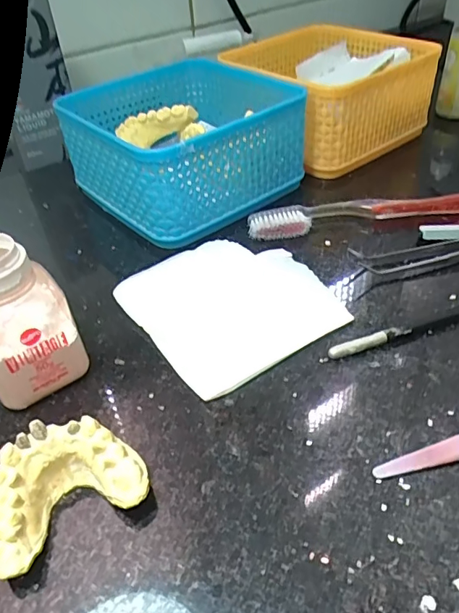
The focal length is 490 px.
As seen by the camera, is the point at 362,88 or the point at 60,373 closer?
the point at 60,373

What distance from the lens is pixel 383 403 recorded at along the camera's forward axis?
0.205 m

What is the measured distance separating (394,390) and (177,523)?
104 millimetres

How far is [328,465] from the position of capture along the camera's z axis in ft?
0.612

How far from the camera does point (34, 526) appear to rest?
0.166 meters

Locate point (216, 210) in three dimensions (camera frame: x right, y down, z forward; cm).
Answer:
(-0.8, -5.9, 30.2)

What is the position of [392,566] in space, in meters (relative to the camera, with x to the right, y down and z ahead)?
(0.052, 0.084, 0.158)

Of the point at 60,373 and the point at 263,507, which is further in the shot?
the point at 60,373

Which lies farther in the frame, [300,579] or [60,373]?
[60,373]

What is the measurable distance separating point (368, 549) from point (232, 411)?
0.240ft

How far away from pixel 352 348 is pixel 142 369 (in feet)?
0.321

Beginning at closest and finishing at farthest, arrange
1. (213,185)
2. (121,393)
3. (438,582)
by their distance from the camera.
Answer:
1. (438,582)
2. (121,393)
3. (213,185)

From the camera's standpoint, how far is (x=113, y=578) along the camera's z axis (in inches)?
6.32

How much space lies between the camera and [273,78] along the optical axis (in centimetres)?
32.8

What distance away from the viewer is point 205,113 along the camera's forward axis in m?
0.401

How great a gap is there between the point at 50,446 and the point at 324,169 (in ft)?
0.863

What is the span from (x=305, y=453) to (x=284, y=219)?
153 millimetres

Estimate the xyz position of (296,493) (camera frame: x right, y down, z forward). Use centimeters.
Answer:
(2.4, 6.8, 17.9)

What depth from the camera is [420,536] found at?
0.164 metres

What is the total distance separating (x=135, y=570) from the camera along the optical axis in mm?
162

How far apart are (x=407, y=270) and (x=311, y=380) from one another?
9.4 centimetres

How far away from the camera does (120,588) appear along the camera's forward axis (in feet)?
0.520

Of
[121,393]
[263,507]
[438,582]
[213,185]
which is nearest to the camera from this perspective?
[438,582]
